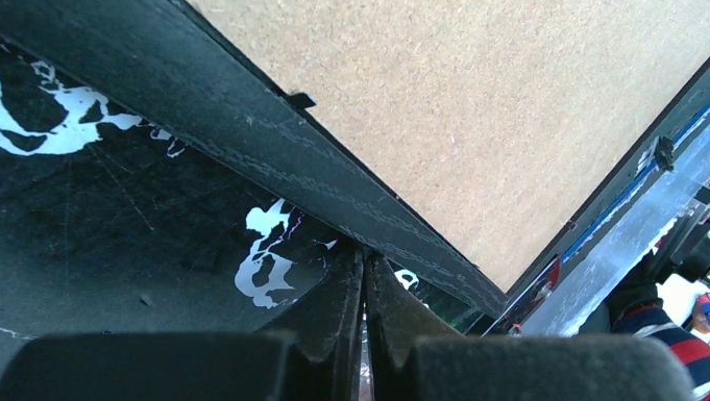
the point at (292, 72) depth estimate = 85 mm
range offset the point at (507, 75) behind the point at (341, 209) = 27 mm
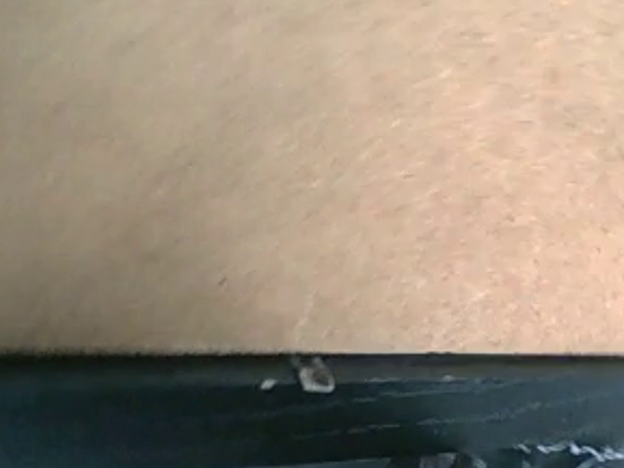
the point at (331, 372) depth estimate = 135 mm
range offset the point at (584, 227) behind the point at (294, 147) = 35 mm
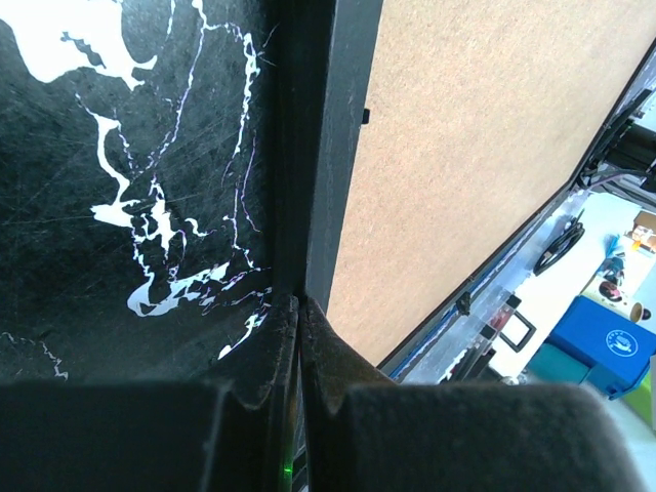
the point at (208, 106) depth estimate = 91 mm
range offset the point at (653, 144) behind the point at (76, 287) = 522 mm
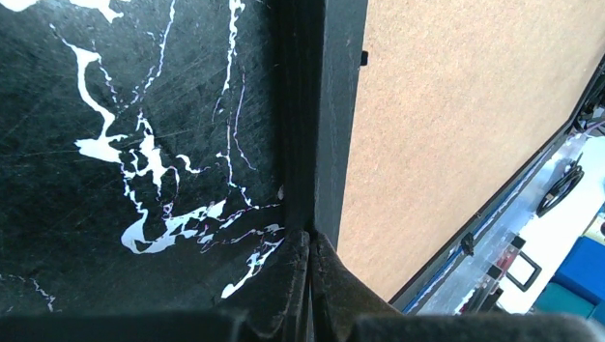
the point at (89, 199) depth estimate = 91 mm
